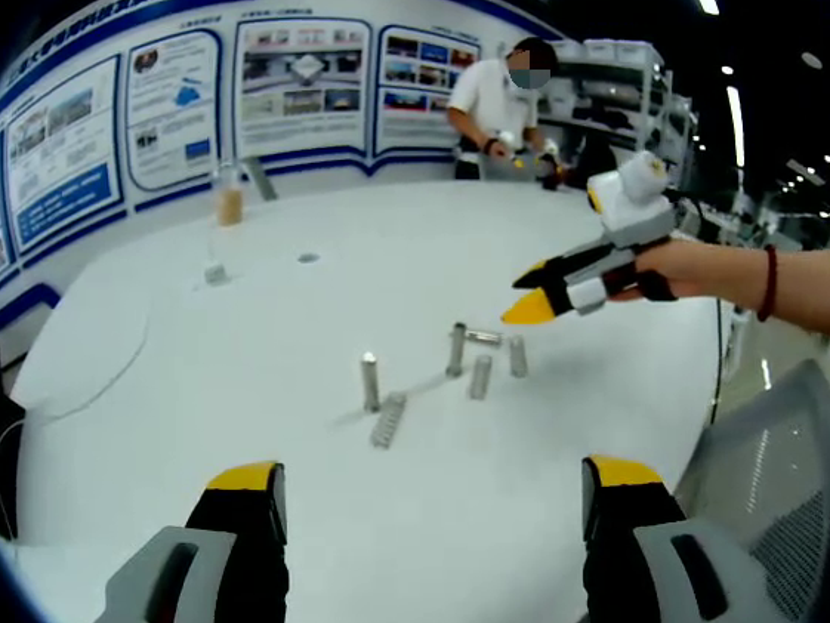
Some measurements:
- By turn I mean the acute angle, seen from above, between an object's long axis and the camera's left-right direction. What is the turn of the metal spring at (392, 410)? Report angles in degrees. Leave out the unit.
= 73
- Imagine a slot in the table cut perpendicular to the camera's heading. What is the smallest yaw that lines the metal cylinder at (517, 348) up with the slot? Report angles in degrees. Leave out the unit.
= 82
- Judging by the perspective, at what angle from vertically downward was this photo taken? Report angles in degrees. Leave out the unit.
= 57
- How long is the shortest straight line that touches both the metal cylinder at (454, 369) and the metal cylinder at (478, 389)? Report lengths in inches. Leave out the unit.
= 0.4
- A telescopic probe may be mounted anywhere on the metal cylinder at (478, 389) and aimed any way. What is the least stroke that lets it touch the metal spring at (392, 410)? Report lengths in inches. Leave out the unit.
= 2.4
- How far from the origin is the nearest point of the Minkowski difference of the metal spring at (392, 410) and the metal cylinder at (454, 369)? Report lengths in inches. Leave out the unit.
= 1.9
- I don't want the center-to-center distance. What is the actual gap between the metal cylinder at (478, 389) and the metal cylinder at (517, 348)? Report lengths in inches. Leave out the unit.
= 0.7
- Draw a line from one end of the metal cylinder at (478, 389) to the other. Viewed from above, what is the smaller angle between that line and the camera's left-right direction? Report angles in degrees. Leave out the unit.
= 71
